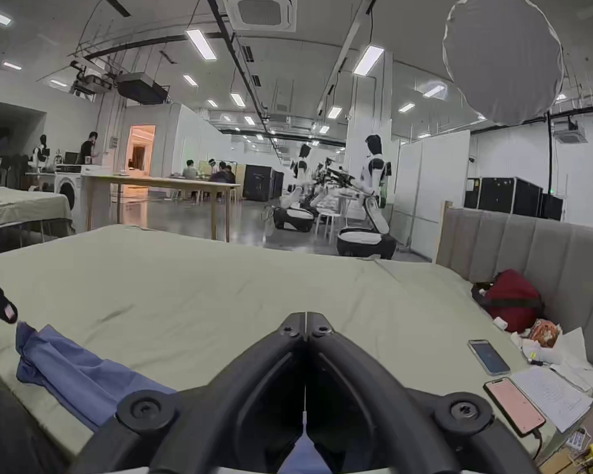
[request] The point at (168, 259): less than 5 feet from camera?
A. No B. Yes
[reply] B. Yes
[request] Camera distance of the point at (320, 42)?
A. 7.4 feet B. 16.0 feet C. 3.4 feet
[reply] B. 16.0 feet
[request] Can you measure the point at (168, 259) to the point at (354, 151)?
A. 9.7 feet B. 19.0 feet C. 4.9 feet
[reply] B. 19.0 feet
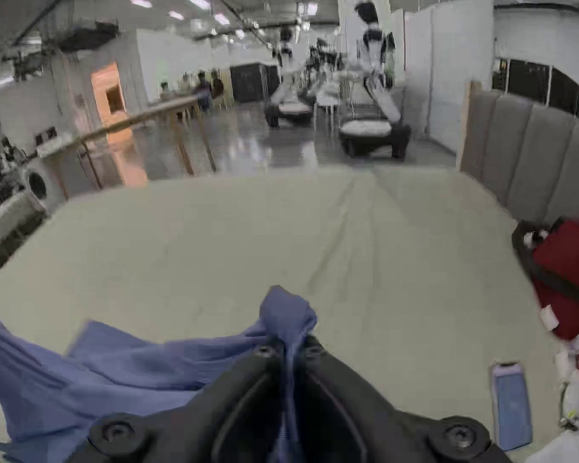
[request] The point at (226, 228): less than 1.4 feet from camera?
A. Yes B. No
[reply] B. No
[request] Camera distance of the point at (236, 24)?
A. 3.5 feet B. 16.8 feet C. 7.7 feet
[reply] B. 16.8 feet
[request] Can you measure the point at (357, 296) to the point at (236, 24)?
A. 25.6 feet B. 12.8 feet
[reply] A. 25.6 feet
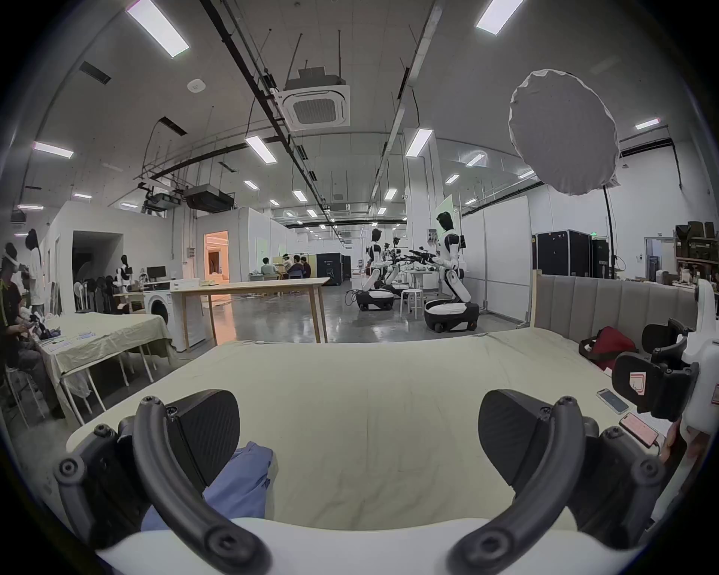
[request] The point at (496, 279): less than 20 feet from camera?
A. No B. Yes
[reply] B. Yes
[request] Camera distance of the point at (284, 162)?
A. 39.1 feet B. 76.3 feet C. 20.1 feet D. 148.9 feet
[reply] C. 20.1 feet
[request] Can you measure the point at (496, 279) to the point at (182, 310)?
A. 23.3 feet B. 14.2 feet
[reply] B. 14.2 feet
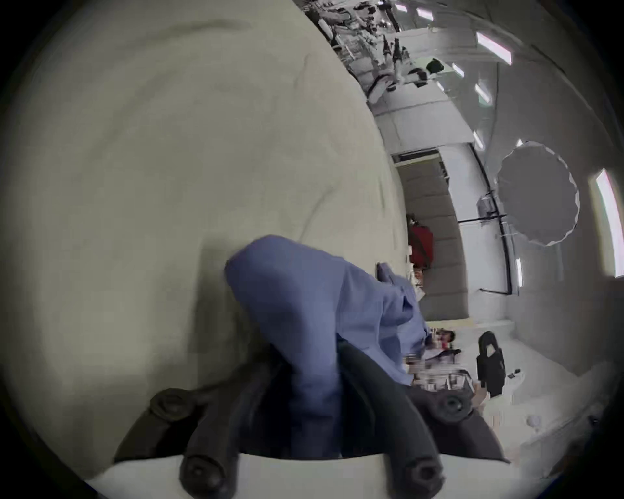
[request] The point at (313, 222): less than 0.21 feet from camera?
A. Yes B. No
[reply] B. No
[request] Camera distance of the point at (287, 215)?
A. 0.2 feet B. 0.1 feet C. 0.4 feet
[reply] C. 0.4 feet
[request] Can you measure the point at (201, 192) to the point at (343, 190)?
[reply] 0.5 feet
